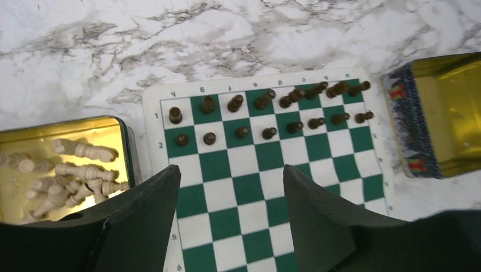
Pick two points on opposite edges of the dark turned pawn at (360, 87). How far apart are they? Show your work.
Real size: about 3.3 cm
Edges: (348, 93), (370, 84)
Size in pixels = sqrt((370 - 348)^2 + (93 - 84)^2) = 24 px
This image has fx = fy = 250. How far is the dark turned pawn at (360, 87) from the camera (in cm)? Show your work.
Distance = focal length * real size / size in pixels = 250 * 3.3 / 24 = 34.4 cm
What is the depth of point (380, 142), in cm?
37.4
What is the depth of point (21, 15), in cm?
28.9
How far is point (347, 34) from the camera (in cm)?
38.8
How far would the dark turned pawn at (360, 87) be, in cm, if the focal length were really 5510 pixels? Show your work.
Distance = focal length * real size / size in pixels = 5510 * 3.3 / 24 = 757.6 cm
